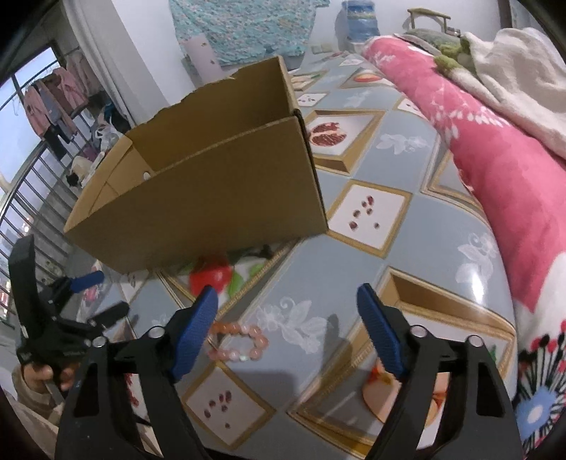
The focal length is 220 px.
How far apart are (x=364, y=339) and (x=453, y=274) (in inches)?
2.86

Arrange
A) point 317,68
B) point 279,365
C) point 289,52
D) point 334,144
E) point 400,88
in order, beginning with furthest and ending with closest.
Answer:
point 289,52, point 317,68, point 400,88, point 334,144, point 279,365

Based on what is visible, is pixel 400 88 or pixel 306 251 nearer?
pixel 306 251

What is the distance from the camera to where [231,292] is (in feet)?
0.548

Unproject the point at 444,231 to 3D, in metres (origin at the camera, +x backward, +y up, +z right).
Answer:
(-0.129, 0.001, 0.113)

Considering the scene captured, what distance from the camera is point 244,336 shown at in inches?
5.62

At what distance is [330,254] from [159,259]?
17.1 centimetres

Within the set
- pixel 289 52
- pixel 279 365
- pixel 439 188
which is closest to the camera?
pixel 279 365

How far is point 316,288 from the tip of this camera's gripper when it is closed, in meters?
0.026

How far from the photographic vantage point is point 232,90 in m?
0.250

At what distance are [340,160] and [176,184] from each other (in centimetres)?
16.1

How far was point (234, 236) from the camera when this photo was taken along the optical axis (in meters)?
0.166

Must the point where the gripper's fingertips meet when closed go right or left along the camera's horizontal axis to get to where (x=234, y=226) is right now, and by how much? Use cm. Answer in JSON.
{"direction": "left", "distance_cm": 4.1}

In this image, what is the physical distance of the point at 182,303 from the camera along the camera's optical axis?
192 millimetres

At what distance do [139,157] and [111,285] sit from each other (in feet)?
0.761

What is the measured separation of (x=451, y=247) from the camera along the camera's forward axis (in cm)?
12.1

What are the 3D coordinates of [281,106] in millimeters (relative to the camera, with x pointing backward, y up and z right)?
(-267, 176, -11)

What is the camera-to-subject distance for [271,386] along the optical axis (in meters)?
0.118

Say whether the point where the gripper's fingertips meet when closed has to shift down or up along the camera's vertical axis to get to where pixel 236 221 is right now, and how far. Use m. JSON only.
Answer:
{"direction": "up", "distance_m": 0.044}

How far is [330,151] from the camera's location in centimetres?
22.7

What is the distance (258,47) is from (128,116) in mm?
1176

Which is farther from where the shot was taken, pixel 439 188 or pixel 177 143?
pixel 177 143

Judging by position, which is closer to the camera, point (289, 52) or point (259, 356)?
point (259, 356)

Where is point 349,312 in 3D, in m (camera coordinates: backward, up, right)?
(-0.132, -0.052, 0.039)

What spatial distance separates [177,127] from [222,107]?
8.9 cm

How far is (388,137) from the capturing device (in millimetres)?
203

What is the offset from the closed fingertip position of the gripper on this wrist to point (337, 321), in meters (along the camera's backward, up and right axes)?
(-0.002, -0.022, 0.030)
